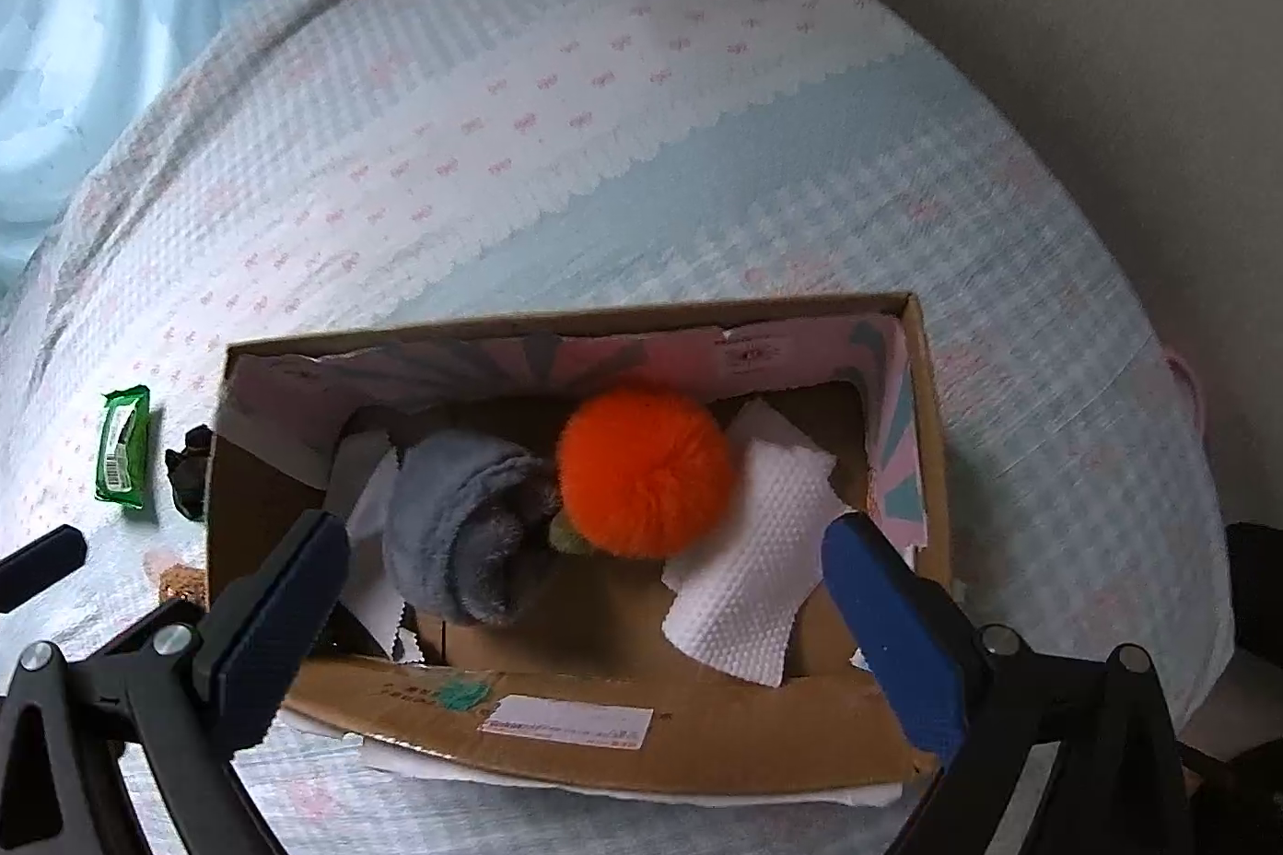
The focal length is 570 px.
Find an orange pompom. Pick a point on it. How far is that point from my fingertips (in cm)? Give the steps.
Where the fingertips would meet: pixel (587, 515), depth ≈ 12.9 cm
Orange pompom: pixel (644, 470), depth ≈ 20.6 cm
Ahead = object depth - fingertip depth = 20.6 - 12.9 = 7.7 cm
Right of the fingertips ≈ 2.2 cm
Down from the fingertips ≈ 0.5 cm
Distance = √(ahead² + right² + down²) = √(7.7² + 2.2² + 0.5²) = 8.0 cm
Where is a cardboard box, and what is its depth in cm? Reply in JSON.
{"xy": [542, 732], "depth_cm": 17.8}
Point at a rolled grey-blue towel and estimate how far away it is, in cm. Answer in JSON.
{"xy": [469, 520], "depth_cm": 21.8}
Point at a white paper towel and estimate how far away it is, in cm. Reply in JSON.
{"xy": [763, 557], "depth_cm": 21.2}
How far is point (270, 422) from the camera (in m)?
0.265
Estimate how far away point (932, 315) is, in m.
0.245
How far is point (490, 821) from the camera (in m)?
0.227
